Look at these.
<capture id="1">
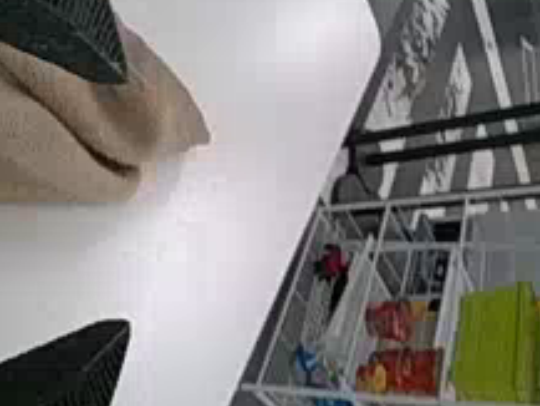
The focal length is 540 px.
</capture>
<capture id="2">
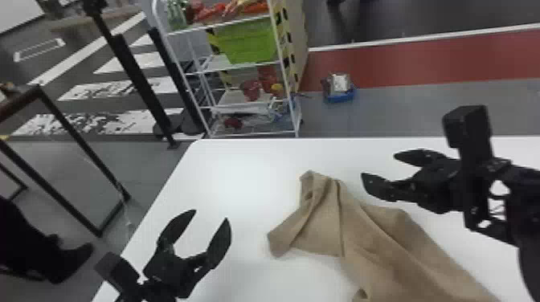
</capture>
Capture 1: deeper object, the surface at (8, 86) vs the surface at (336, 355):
the surface at (336, 355)
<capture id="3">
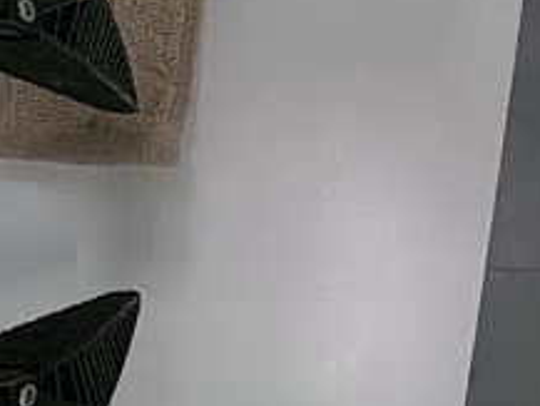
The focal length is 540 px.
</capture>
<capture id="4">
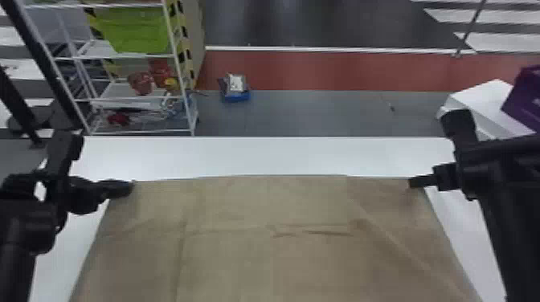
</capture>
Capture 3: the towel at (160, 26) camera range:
208 millimeters
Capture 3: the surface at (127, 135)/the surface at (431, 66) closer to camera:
the surface at (127, 135)
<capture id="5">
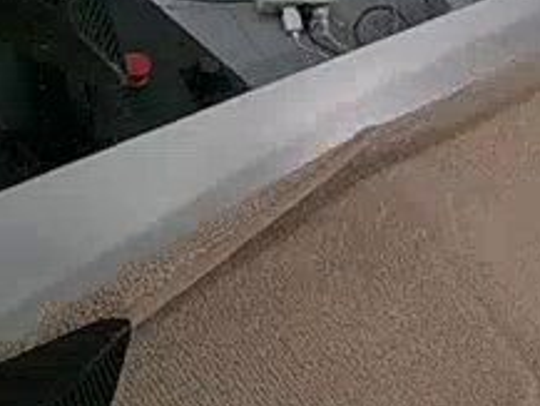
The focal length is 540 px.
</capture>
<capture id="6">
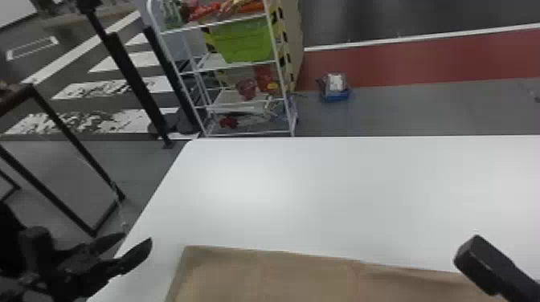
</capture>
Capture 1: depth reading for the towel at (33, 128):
321 millimeters
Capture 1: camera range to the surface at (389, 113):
2900 millimeters
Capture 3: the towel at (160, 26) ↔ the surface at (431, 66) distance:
128 millimeters
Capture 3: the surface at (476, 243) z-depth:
284 millimeters
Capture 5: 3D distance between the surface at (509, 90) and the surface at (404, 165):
92 millimeters
